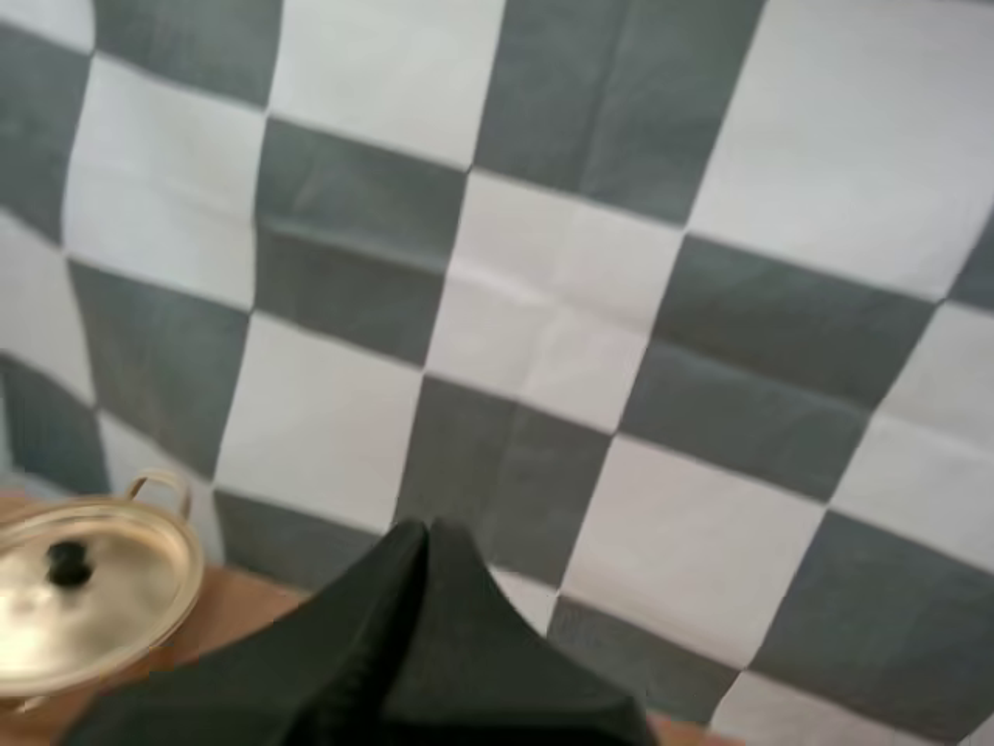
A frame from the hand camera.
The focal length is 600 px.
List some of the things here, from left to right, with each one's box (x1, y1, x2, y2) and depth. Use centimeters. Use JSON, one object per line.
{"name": "checkered cloth", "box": [0, 0, 994, 744], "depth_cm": 41.7}
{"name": "gold metal pot", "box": [0, 471, 205, 712], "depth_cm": 41.8}

